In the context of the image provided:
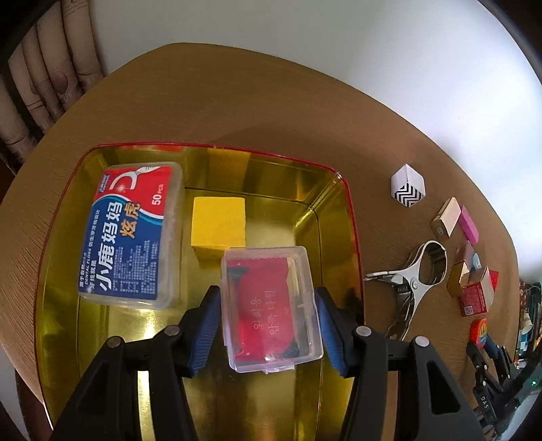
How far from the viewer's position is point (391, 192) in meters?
0.19

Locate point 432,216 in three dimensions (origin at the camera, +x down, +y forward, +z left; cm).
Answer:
(-1.9, 19.7, -20.2)

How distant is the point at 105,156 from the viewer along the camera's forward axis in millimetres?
104

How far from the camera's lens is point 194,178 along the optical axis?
0.14 metres

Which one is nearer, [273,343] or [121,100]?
[273,343]

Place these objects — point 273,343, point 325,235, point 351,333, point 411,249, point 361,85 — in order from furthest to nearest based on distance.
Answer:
point 361,85 > point 411,249 > point 325,235 > point 273,343 > point 351,333

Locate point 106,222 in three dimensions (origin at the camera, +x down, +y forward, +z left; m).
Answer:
(-0.006, 0.095, 0.095)

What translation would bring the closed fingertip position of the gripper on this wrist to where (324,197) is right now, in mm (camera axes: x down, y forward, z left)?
(-60, 11, -40)

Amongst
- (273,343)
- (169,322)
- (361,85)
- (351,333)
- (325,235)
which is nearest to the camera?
(351,333)

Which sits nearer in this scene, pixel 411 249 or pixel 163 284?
pixel 163 284

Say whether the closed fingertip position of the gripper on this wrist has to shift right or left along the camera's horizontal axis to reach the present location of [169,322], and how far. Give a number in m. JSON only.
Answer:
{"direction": "left", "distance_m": 0.063}

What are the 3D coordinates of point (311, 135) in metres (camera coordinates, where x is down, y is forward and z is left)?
(-0.099, 0.194, -0.045)

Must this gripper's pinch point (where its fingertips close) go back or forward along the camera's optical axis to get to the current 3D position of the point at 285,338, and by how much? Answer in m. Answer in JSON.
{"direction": "back", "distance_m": 0.036}

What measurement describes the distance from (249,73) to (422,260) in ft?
1.05

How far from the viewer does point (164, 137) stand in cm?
16.4

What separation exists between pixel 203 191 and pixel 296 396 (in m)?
0.16

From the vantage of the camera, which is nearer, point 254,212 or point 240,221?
point 240,221

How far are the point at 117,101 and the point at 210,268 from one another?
25.7 cm

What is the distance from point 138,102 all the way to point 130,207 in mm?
181

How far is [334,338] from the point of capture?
75 millimetres

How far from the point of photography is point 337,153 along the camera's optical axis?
0.633ft

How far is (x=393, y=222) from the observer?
176mm

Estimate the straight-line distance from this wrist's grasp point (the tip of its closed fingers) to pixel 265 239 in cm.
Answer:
3.4

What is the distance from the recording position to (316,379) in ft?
0.38

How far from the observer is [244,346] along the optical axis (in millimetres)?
90

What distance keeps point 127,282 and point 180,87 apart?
9.44 inches
